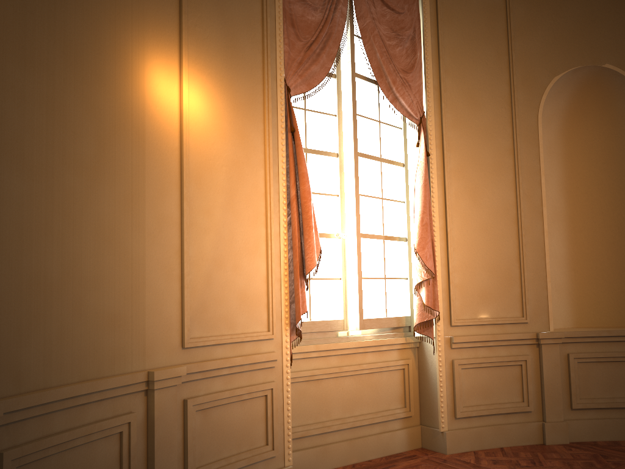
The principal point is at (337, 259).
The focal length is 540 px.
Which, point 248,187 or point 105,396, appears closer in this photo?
point 105,396

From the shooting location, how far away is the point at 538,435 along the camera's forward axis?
4.34 meters

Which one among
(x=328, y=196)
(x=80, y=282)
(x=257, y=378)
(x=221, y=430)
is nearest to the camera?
(x=80, y=282)

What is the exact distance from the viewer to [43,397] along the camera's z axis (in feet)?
6.62

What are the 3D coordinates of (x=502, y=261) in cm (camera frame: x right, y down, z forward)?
(135, 2, 444)

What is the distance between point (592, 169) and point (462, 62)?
1622 millimetres

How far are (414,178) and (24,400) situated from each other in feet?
10.9

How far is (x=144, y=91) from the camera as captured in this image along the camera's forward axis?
2700mm

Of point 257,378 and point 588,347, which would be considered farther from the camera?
point 588,347

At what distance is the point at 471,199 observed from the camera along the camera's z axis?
4.41 m

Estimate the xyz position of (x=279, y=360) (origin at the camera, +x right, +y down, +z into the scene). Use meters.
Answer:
(-0.36, 0.64, 3.41)

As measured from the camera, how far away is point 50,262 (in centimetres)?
214

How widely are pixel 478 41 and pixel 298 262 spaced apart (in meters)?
2.58

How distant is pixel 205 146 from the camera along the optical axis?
3060 millimetres

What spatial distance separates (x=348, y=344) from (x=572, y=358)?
1904 mm

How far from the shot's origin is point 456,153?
4410mm

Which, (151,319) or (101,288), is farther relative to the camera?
(151,319)

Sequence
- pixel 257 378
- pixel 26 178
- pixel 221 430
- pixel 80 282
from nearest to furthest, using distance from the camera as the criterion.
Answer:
1. pixel 26 178
2. pixel 80 282
3. pixel 221 430
4. pixel 257 378

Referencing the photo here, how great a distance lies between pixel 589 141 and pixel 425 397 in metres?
2.82

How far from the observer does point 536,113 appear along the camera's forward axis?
4596 mm

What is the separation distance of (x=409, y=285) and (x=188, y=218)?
2097 mm

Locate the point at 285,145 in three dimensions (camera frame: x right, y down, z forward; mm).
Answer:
(-344, -750, 3568)

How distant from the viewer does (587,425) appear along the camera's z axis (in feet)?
14.4
